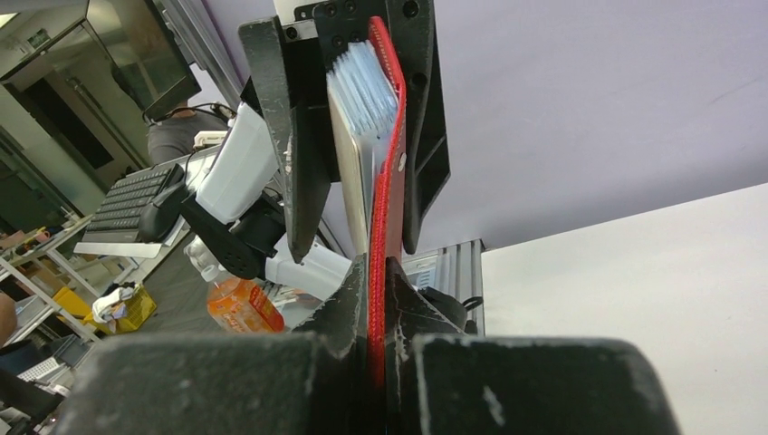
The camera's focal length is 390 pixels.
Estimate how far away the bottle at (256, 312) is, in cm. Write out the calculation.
Physical span ≈ 16.2 cm
Opposite edges: (208, 292), (284, 324)
Span in pixels = √((284 - 208)² + (324 - 292)²) = 82 px
Distance = focal length · physical span / span in pixels = 390 · 16.2 / 82 = 77.0 cm
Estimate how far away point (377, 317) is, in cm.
8.8
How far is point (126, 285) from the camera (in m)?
3.097
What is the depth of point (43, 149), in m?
4.215
